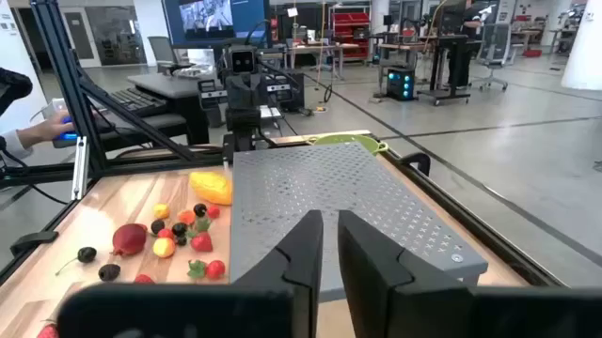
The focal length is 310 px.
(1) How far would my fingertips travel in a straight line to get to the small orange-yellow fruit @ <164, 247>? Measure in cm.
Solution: 44.0
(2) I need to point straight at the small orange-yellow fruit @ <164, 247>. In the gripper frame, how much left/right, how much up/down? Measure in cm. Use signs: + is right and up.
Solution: [-22.6, -22.3]
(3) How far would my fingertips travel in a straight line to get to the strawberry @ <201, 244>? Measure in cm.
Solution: 42.2
